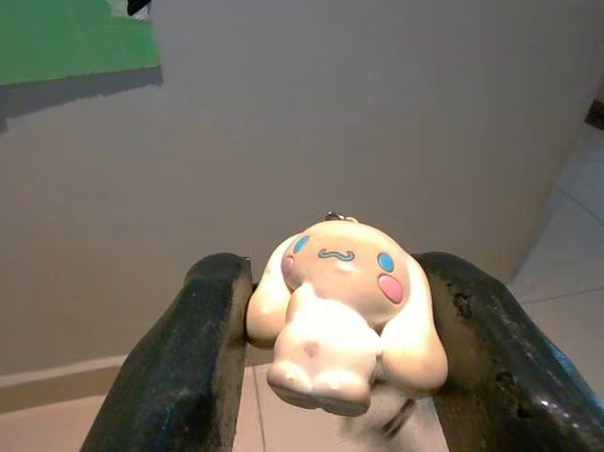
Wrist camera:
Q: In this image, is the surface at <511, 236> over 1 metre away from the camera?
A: no
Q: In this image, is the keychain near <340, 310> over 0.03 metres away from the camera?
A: yes
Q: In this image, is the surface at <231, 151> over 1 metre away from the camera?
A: no
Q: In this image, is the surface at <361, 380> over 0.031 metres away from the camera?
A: yes
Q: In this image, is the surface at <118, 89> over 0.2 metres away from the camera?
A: yes
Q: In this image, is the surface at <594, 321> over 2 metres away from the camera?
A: no
